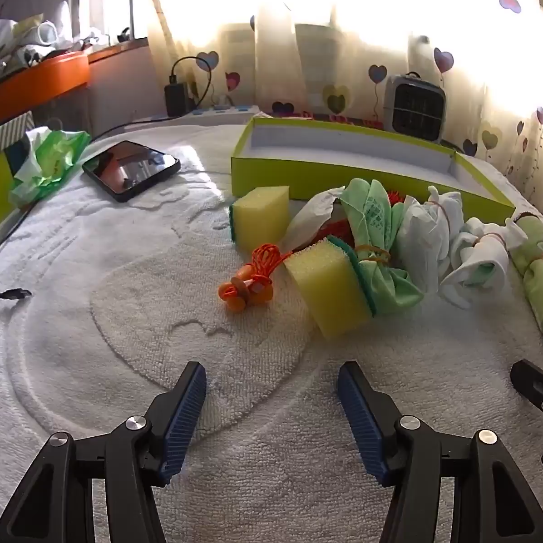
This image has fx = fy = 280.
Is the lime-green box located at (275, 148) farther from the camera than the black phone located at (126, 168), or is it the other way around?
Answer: The lime-green box
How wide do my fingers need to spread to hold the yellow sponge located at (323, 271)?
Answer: Approx. 2.4 centimeters
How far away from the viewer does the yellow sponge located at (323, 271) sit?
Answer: Approx. 11.2 centimeters
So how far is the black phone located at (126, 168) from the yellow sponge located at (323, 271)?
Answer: Approx. 25.8 centimeters
